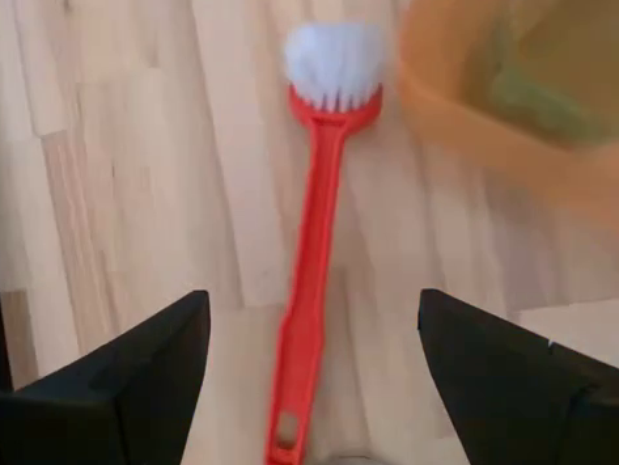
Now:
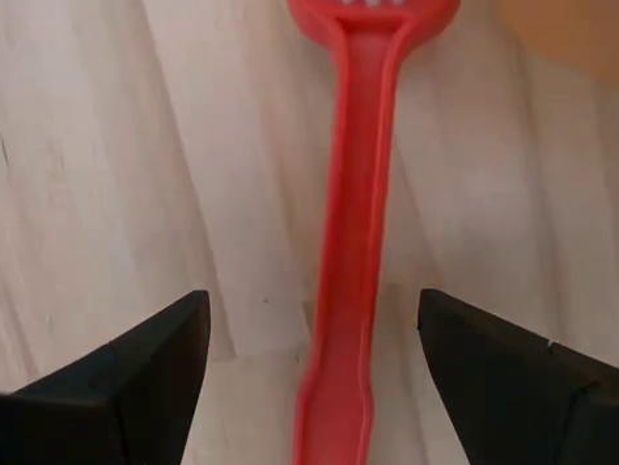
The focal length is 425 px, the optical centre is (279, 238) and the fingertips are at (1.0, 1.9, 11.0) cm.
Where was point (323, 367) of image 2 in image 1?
[295, 311]
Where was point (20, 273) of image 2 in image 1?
[113, 246]
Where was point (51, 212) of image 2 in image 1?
[138, 210]
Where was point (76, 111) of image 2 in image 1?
[161, 152]
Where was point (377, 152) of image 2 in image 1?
[330, 188]
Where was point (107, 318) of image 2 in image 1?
[166, 276]
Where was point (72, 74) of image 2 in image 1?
[161, 129]
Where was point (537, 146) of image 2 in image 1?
[428, 196]
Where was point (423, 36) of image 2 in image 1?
[356, 129]
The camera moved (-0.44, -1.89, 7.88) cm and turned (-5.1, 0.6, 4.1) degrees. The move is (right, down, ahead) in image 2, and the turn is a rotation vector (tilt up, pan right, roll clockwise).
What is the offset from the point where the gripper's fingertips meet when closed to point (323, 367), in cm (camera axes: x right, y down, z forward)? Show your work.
Same point in image 1: (295, 311)
Lens distortion: small
With the camera's turn undone = (295, 311) rotated by (5.1, -0.6, -4.1) degrees = (294, 271)
Disparity in y = 271 - 367 = -96 px
Pixels from centre = 271 - 238 = 33 px
Depth = (focal length · move down - pixels from centre · move ahead) / disparity = (425 · (-1.89) - 33 · 7.88) / (-96) = (-803.25 - 260.04) / (-96) = -1063.29 / (-96) = 11.1 cm
Right of the camera = (x - centre x) · depth / focal length = (323 - 279) · 11.1 / 425 = 1.1 cm
Down from the camera = (y - centre y) · depth / focal length = (367 - 238) · 11.1 / 425 = 3.4 cm
Offset = (right, down, depth) - fingertips = (1.1, 3.4, 11.1) - (1.0, 1.9, 11.0) = (0.1, 1.5, 0.1) cm
Would closing now pinch that exact spot? maybe
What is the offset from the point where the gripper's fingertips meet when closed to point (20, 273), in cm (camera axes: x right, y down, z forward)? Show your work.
Same point in image 1: (113, 246)
Lens distortion: small
With the camera's turn undone = (113, 246) rotated by (5.1, -0.6, -4.1) degrees = (107, 220)
Disparity in x = 107 - 20 = 87 px
Pixels from centre = 107 - 279 = -172 px
Depth = (focal length · move right - pixels from centre · move ahead) / disparity = (425 · (-0.44) - (-172) · 7.88) / 87 = (-187 - (-1355.36)) / 87 = 1168.36 / 87 = 13.4 cm
Right of the camera = (x - centre x) · depth / focal length = (20 - 279) · 13.4 / 425 = -8.2 cm
Down from the camera = (y - centre y) · depth / focal length = (273 - 238) · 13.4 / 425 = 1.1 cm
Offset = (right, down, depth) - fingertips = (-8.2, 1.1, 13.4) - (1.0, 1.9, 11.0) = (-9.2, -0.8, 2.4) cm
Would closing now pinch that exact spot? no
